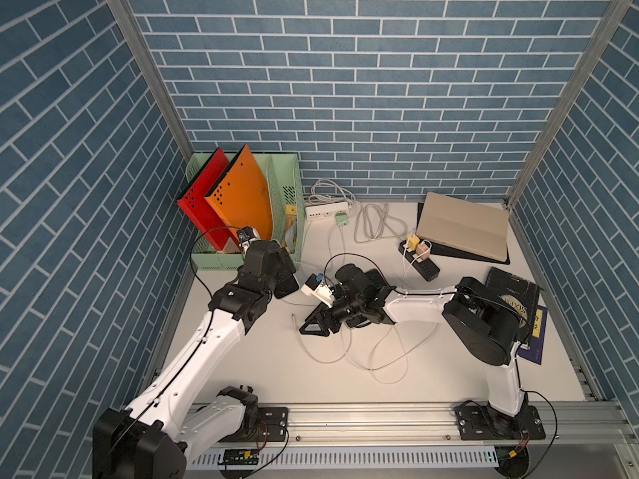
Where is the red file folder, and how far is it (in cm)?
(193, 203), 84.3 cm
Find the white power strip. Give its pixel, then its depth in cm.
(323, 212), 114.9 cm
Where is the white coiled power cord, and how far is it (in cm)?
(370, 220), 117.9 cm
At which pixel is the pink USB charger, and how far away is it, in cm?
(423, 250), 100.0 cm
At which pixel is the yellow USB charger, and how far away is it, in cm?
(412, 241), 102.4 cm
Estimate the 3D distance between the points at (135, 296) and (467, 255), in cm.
100.2
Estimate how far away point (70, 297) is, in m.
0.631
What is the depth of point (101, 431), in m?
0.383
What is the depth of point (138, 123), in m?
0.841
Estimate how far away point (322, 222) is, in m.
1.166
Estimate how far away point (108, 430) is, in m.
0.383
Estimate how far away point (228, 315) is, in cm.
52.4
